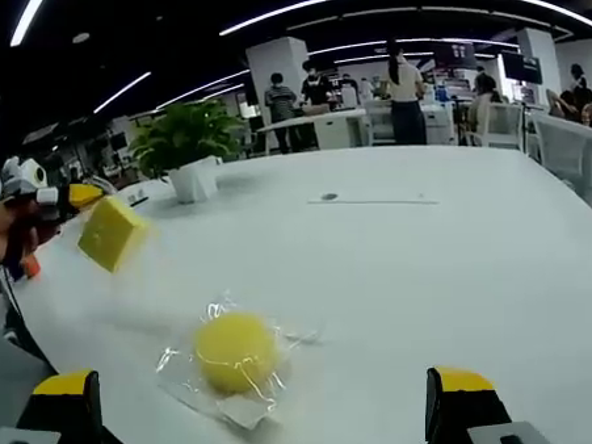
I'd like the distance from the camera to point <187, 426>. Give it in meters. Round it.
Answer: 0.19
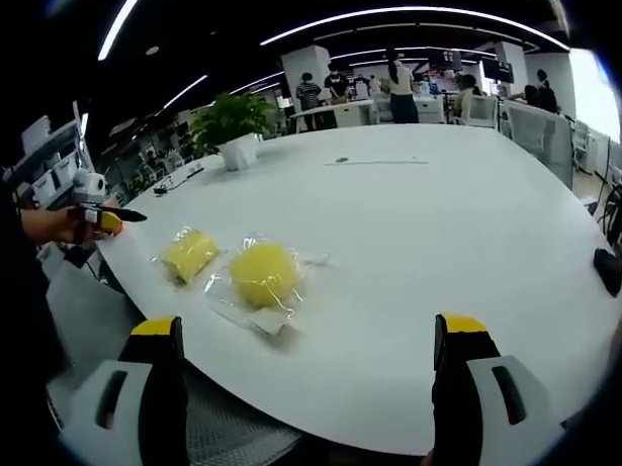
I'd like the distance from the camera to point <366, 141>. Give it in meters. Round it.
Answer: 0.74
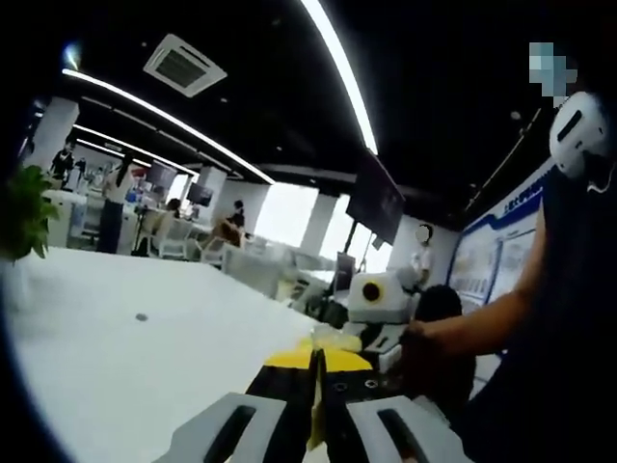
I'd like the distance from the camera to point <170, 122>. Give it in meters. Round it.
Answer: 2.85
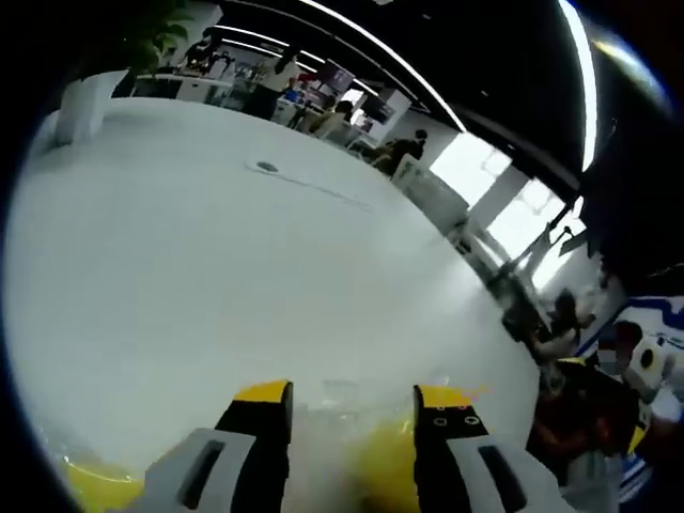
I'd like the distance from the camera to point <391, 301>. Give it in meters. Round it.
Answer: 0.27
